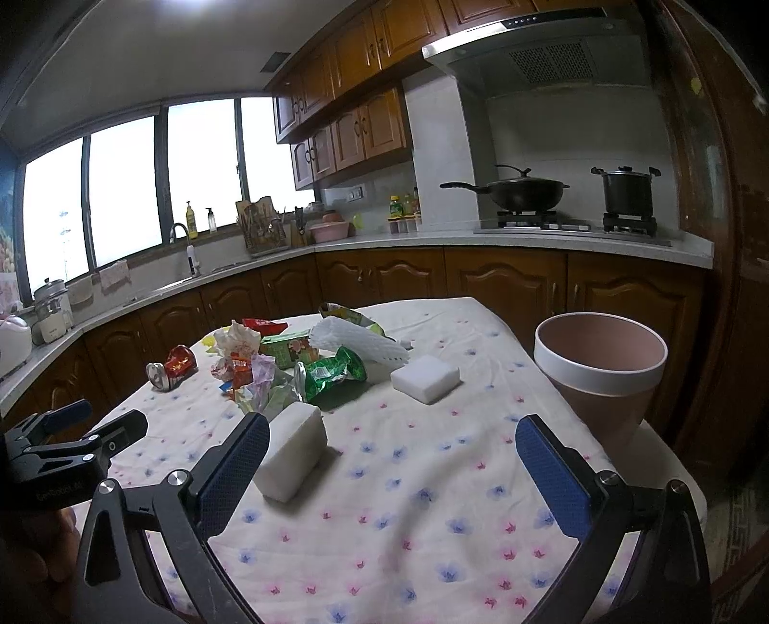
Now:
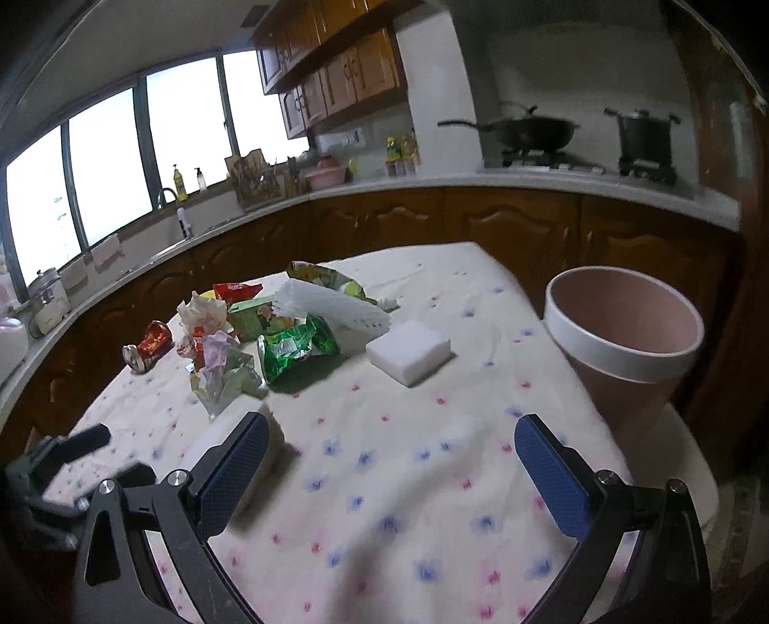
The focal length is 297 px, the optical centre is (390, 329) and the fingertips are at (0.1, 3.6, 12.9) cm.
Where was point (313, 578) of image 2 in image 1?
[363, 542]
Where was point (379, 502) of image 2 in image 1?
[414, 481]
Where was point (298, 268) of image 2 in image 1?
[331, 309]
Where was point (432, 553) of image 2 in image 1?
[460, 513]
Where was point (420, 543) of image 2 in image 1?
[449, 507]
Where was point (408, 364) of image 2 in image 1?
[427, 385]
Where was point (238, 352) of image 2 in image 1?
[282, 372]
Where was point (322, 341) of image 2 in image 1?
[355, 368]
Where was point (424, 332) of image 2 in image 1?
[438, 363]
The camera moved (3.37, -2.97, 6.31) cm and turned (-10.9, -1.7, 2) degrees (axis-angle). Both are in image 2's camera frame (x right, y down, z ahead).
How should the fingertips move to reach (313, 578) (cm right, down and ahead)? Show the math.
In image 1: (363, 542)
Lens distortion: too large to triangulate
Depth by eye ~ 11.4 cm
Right of the camera ~ -4.2 cm
Down from the camera ~ 13.5 cm
Offset = (right, down, depth) - fingertips = (-4.2, 13.5, 11.4) - (0.1, 3.6, 12.9) = (-4.3, 9.9, -1.5) cm
If I closed now, would that point be between the fingertips? no
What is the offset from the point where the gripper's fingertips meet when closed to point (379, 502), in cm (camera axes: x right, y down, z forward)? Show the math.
In image 1: (414, 481)
Lens distortion: large, but it has little effect on this depth
Corrected for the turn = (414, 481) rotated by (10.9, 1.7, -2) degrees = (425, 415)
Shift in y = 415 - 502 = -87 px
Pixels from centre = 415 - 329 = 86 px
Depth = (focal length * move down - pixels from centre * move ahead) / shift = (297 * (-2.97) - 86 * 6.31) / (-87) = (-882.09 - 542.66) / (-87) = -1424.75 / (-87) = 16.4 cm
Right of the camera ~ -0.7 cm
Down from the camera ~ 10.9 cm
Offset = (right, down, depth) - fingertips = (-0.7, 10.9, 16.4) - (0.1, 3.6, 12.9) = (-0.8, 7.3, 3.5) cm
If I closed now, would that point be between the fingertips? no
